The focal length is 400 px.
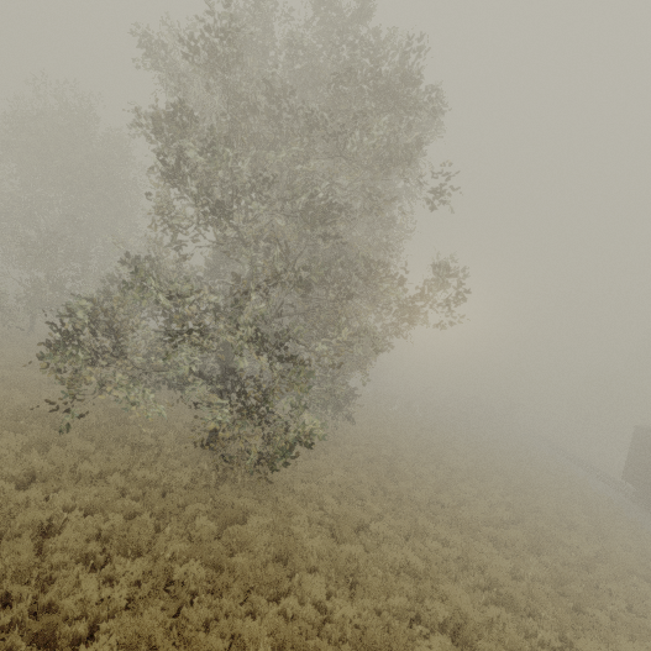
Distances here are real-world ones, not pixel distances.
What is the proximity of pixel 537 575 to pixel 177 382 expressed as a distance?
12760 mm

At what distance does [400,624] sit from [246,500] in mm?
4860

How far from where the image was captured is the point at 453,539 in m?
12.5

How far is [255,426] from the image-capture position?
11.1 metres

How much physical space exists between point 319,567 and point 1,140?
107 feet

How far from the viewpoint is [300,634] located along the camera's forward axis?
736 cm

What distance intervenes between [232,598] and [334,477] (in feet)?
27.2

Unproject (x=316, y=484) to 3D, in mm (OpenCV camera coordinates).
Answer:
(-370, 6040, 14814)

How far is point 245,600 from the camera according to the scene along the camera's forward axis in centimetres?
784

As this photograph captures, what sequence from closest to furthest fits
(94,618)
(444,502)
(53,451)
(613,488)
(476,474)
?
(94,618) < (53,451) < (444,502) < (476,474) < (613,488)

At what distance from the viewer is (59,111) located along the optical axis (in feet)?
73.4

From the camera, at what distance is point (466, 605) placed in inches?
351

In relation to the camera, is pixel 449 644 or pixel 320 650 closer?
pixel 320 650

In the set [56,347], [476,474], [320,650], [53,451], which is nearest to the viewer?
[320,650]

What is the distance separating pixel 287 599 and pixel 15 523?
5.73 meters

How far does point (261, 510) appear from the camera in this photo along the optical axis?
438 inches

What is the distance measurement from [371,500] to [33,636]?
1076cm

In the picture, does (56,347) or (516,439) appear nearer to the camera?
(56,347)

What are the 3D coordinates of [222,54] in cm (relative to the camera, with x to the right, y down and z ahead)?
(-245, -636, 931)

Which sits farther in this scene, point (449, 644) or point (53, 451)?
point (53, 451)
